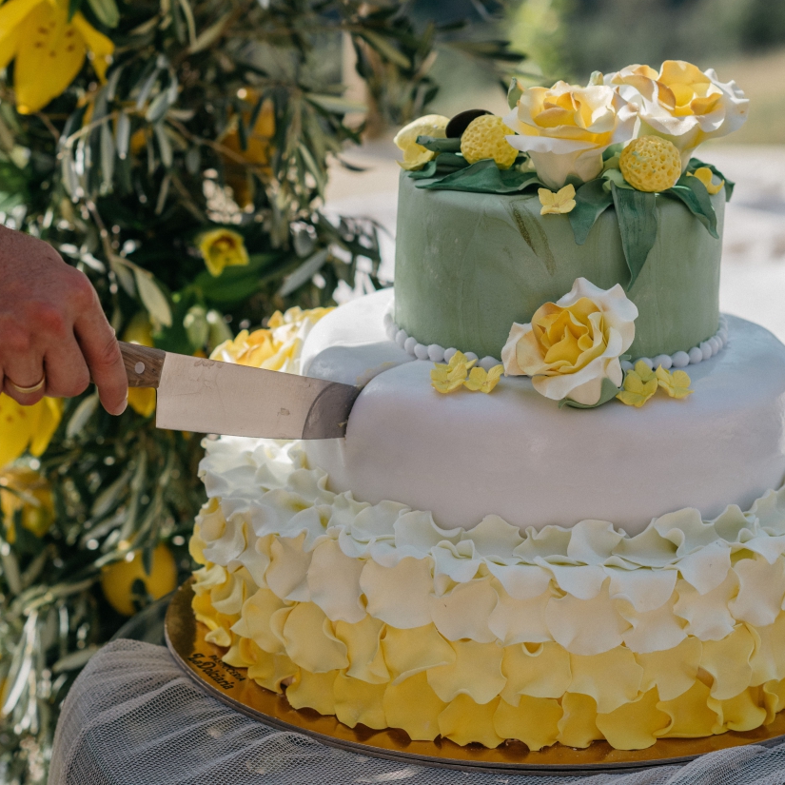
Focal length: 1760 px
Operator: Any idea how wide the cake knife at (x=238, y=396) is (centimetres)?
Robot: 3.8 cm
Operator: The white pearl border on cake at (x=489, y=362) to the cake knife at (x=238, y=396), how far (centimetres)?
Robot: 13.7 cm
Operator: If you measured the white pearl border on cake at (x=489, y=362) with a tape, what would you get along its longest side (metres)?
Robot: 0.185 m
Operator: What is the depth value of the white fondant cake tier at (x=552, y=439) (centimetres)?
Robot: 92.1 cm
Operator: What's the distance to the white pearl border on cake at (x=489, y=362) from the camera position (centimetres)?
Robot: 95.4 cm
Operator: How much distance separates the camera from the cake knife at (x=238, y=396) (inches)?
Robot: 37.8 in
